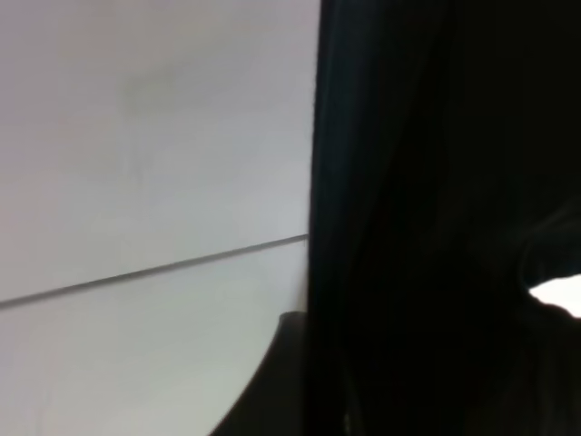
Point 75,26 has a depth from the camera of 26 cm.
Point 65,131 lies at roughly 29 cm from the camera.
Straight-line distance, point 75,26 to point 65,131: 5 cm.
